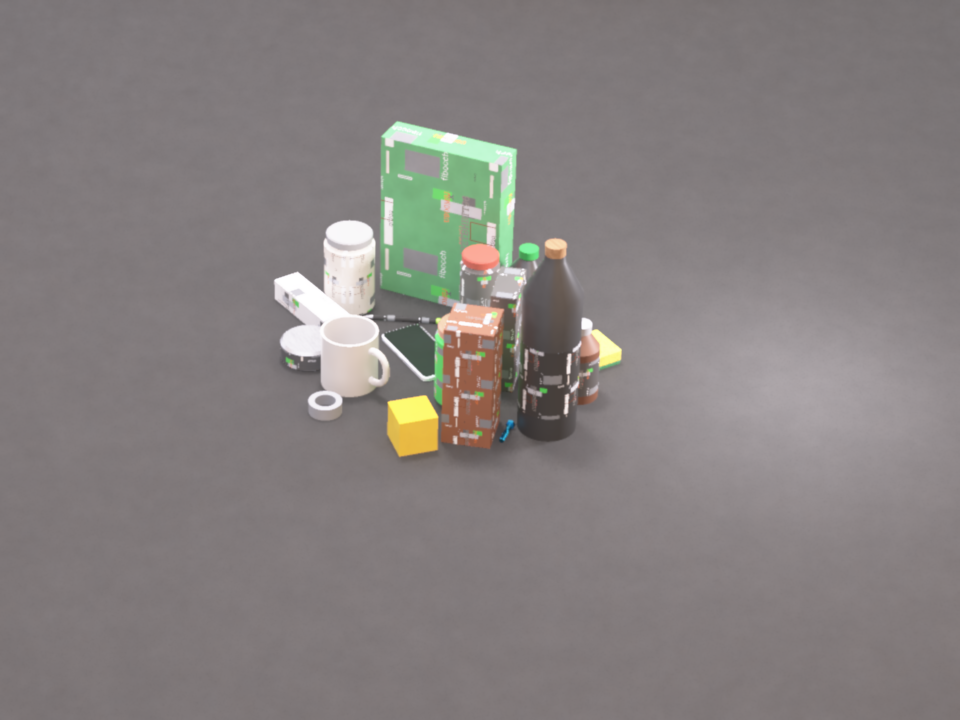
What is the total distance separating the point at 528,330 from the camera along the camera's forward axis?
342.7cm

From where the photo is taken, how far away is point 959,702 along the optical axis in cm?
305.9

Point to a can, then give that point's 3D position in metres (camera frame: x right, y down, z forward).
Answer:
(302, 348), at (-0.270, -0.018, 3.641)

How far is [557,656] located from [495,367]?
50.5cm

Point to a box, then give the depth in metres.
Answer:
[512, 307], 3.537 metres

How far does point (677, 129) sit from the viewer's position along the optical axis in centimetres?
434.7

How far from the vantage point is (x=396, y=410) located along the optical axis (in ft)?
11.38

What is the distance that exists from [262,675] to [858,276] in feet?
4.47

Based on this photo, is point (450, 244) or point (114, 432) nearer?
point (114, 432)

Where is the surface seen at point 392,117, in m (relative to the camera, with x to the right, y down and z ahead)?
(-0.159, -0.441, 4.355)

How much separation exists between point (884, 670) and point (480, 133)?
1545mm

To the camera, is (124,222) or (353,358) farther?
(124,222)

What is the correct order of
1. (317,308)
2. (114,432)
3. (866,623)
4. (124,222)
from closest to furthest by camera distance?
1. (866,623)
2. (114,432)
3. (317,308)
4. (124,222)

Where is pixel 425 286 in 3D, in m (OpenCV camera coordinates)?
(-0.087, -0.117, 3.819)

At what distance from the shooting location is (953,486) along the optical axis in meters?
3.45

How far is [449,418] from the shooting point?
137.00 inches

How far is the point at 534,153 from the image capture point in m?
4.25

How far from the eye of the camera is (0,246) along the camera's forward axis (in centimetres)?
393.5

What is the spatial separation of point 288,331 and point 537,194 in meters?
0.65
